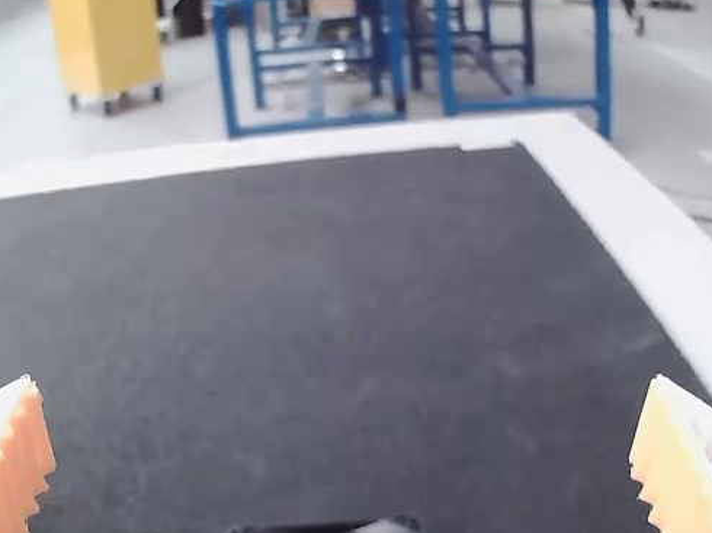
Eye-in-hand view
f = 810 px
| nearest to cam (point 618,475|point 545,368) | point 618,475 |
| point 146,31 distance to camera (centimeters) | 372 |
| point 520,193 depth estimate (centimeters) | 80 |
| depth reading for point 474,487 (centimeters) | 41 |
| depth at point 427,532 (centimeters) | 38 |
